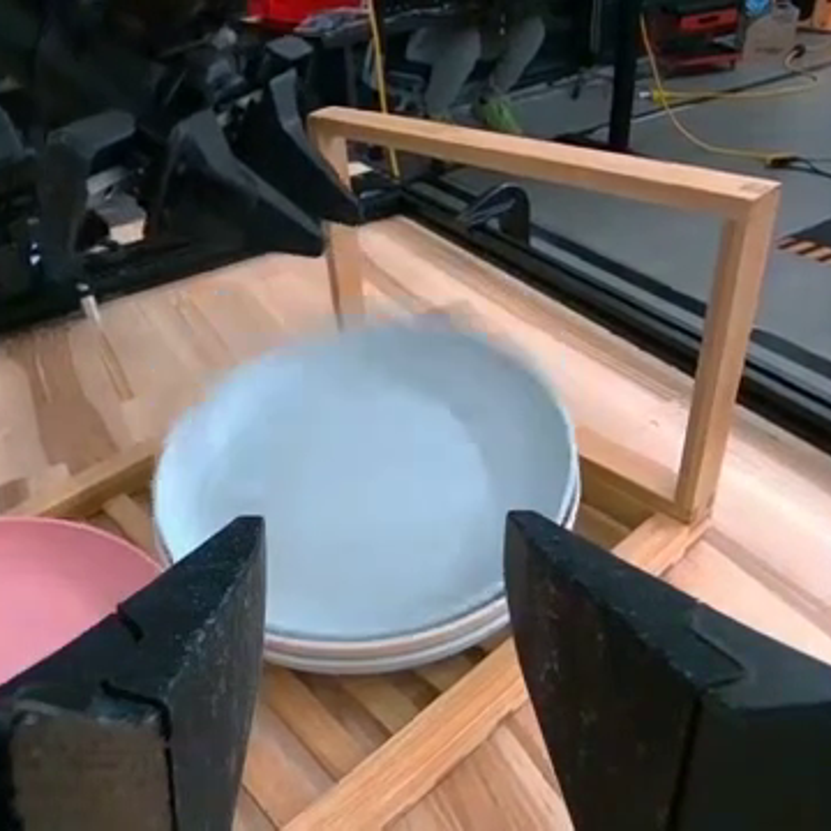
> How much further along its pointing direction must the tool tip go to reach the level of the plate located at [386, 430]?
That'd be 11.1 inches.
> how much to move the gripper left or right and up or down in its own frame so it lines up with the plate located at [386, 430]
It's 1.0 inches to the right and 3.7 inches down.
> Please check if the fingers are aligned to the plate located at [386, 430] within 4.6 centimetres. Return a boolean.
false
